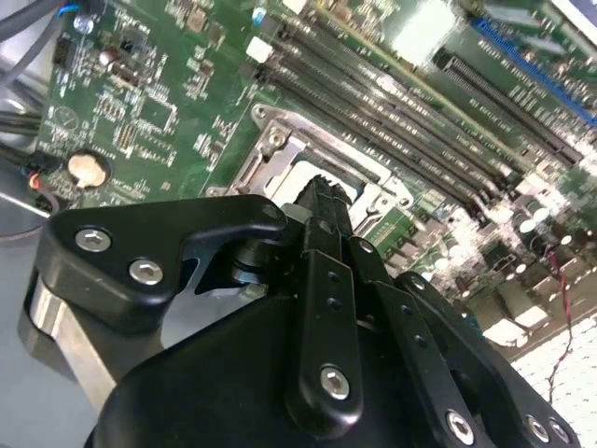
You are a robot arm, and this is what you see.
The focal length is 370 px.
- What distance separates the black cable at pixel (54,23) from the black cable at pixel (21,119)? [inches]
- 2.3 inches
